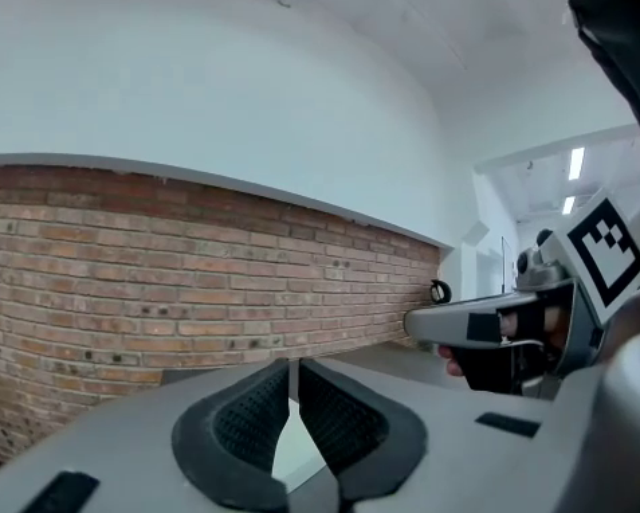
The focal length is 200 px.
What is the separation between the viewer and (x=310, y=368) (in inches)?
3.80

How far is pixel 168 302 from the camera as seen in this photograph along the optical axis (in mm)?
564

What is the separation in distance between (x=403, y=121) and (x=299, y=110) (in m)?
0.91

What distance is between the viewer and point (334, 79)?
2.990 ft

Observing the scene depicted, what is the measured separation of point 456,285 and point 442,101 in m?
1.94

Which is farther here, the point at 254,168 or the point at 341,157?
the point at 341,157

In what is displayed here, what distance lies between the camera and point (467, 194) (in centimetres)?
147.6

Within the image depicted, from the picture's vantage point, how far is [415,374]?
2.422 feet

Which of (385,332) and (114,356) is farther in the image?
(385,332)

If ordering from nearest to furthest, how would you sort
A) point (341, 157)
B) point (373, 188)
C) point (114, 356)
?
point (114, 356) < point (341, 157) < point (373, 188)

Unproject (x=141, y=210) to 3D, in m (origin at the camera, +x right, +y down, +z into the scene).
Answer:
(-0.603, -0.163, 0.526)

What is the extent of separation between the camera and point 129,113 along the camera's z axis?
0.39 meters

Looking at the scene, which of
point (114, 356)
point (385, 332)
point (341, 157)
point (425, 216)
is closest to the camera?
point (114, 356)

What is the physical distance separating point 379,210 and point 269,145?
60.0 cm

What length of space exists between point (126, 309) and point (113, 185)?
43.4cm

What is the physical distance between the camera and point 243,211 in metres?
0.74

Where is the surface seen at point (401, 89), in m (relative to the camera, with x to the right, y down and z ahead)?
(0.723, -1.387, 1.379)

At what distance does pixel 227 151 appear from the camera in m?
0.58

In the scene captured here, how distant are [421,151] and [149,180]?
1.67 meters

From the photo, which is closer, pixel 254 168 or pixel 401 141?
pixel 254 168

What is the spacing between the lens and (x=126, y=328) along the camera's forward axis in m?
0.47

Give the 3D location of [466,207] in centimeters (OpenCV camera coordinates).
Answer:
(119.9, -39.4, 147.6)

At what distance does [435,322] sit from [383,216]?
36.98 inches
